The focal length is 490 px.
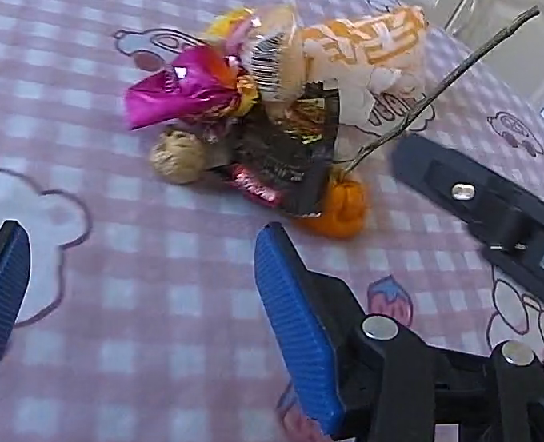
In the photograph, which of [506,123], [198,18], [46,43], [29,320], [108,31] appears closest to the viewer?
[29,320]

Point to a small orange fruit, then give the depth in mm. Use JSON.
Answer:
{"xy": [342, 212], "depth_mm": 229}

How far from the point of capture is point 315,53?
0.853 feet

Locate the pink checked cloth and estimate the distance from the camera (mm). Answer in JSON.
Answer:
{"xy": [62, 148], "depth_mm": 195}

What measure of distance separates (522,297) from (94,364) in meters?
0.240

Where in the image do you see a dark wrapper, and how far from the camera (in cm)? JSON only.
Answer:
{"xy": [282, 160], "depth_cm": 23.0}

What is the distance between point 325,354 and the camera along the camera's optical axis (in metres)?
0.087

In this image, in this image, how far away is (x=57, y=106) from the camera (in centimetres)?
20.6

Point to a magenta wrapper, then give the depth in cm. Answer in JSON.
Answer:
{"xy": [178, 96], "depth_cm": 20.9}

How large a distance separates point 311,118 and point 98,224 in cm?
12.3

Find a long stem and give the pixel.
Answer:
(497, 41)

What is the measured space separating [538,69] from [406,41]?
97.0 centimetres

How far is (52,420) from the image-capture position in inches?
5.40

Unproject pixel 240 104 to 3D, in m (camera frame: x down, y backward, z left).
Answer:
(-0.053, -0.220, 0.014)

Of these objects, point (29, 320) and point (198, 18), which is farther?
point (198, 18)

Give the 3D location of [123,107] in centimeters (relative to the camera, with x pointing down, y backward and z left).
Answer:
(-5.4, -22.4, 7.0)

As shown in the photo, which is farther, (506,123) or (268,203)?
(506,123)

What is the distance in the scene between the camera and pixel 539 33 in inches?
38.08

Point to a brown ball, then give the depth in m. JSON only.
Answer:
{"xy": [179, 157], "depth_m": 0.206}

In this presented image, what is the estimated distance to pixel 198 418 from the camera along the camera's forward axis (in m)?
0.160

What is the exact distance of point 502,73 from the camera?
104.9 cm

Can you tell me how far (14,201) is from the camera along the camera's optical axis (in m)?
0.172

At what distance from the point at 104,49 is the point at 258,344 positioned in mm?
172
